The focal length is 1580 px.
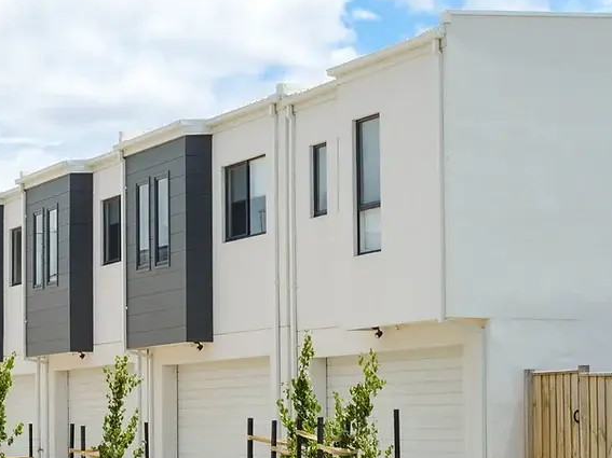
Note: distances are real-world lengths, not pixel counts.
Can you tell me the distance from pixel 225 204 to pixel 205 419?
432cm

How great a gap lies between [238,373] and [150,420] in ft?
10.2

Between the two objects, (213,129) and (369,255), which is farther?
(213,129)

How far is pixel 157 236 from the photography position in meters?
30.7

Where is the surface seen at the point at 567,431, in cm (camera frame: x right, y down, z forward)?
(351, 273, 2138)

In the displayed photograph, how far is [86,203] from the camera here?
34.8 metres

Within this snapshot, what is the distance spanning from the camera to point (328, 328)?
2602 centimetres

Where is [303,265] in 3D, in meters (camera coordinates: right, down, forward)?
(-0.04, 0.62, 26.74)

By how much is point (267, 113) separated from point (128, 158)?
206 inches

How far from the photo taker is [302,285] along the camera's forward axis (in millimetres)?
26843

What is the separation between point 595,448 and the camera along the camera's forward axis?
20728 millimetres

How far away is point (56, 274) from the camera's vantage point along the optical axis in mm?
35380

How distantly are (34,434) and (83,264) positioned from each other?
17.4 feet

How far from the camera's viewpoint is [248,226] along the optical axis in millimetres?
28647

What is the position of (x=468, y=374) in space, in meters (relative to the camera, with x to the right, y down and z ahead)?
(2.31, 2.07, 22.51)

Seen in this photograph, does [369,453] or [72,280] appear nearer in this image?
[369,453]

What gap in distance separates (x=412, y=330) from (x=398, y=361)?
1068 mm

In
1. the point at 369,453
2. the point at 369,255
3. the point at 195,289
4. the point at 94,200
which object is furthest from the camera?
the point at 94,200

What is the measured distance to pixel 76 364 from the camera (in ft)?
116

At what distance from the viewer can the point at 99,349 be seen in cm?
3409

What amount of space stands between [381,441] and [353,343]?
1.63m

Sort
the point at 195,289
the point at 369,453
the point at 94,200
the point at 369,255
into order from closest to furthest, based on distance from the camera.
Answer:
the point at 369,453
the point at 369,255
the point at 195,289
the point at 94,200

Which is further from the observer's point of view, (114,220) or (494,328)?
(114,220)
